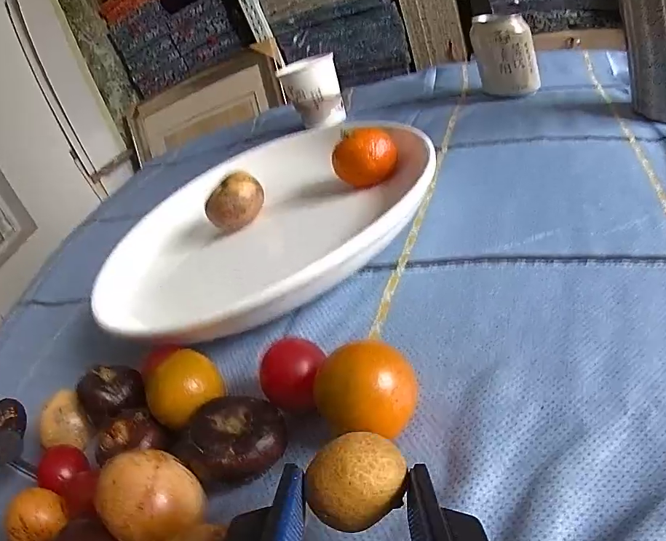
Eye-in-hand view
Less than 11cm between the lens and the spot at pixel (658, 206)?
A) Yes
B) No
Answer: B
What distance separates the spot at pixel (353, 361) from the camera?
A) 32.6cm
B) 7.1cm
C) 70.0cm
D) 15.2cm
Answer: D
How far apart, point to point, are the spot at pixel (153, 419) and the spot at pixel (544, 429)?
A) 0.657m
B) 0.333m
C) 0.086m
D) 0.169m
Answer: D
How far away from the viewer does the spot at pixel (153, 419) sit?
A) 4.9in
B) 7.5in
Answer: B
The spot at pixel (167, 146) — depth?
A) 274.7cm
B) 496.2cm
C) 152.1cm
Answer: C
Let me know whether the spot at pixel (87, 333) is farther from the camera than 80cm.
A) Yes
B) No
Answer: B
